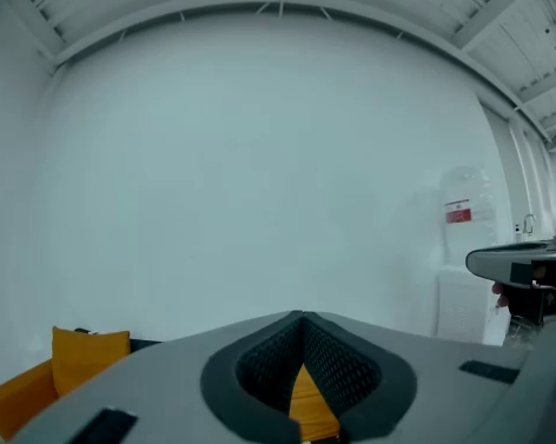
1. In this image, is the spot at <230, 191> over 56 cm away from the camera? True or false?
True
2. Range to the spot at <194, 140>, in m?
Approximately 0.730 m.
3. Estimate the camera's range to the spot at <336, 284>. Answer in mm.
690 mm, roughly.
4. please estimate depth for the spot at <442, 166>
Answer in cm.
Around 76.5 cm.
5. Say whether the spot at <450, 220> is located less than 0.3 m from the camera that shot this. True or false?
False
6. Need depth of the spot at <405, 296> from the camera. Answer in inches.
Around 27.2 in.
